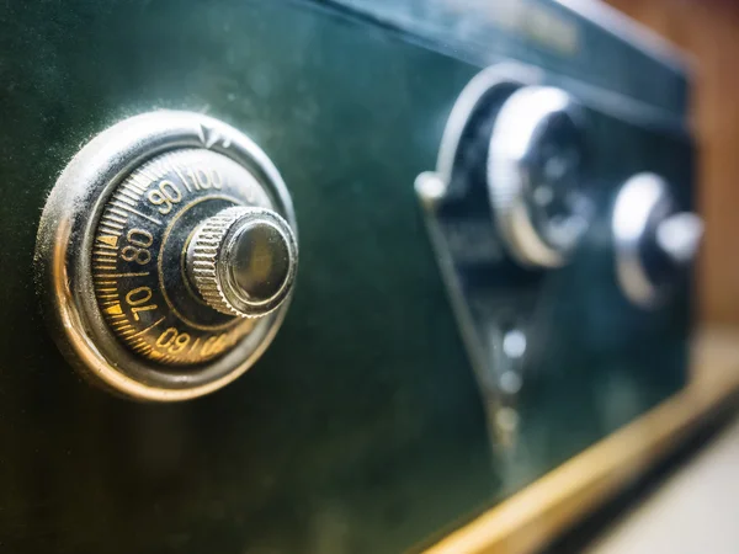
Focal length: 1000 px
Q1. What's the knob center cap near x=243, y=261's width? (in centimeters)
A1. 2.9 centimeters.

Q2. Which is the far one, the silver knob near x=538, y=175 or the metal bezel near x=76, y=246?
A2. The silver knob.

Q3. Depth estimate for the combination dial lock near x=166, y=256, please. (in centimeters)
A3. 26.9 centimeters.

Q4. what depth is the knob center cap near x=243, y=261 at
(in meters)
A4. 0.265 meters.

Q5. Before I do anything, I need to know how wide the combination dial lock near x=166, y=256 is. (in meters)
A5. 0.078 meters.

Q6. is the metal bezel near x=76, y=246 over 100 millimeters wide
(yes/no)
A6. No.

